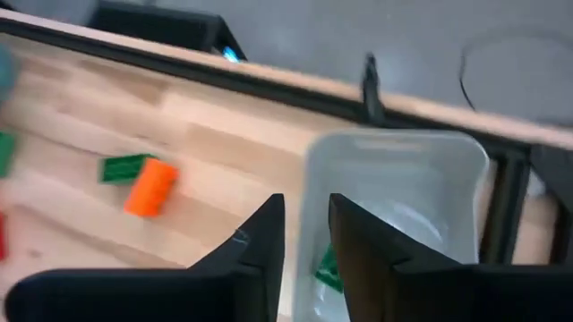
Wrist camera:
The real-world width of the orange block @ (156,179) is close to 3.8 cm.
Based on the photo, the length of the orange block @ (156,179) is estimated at 6.5 cm.
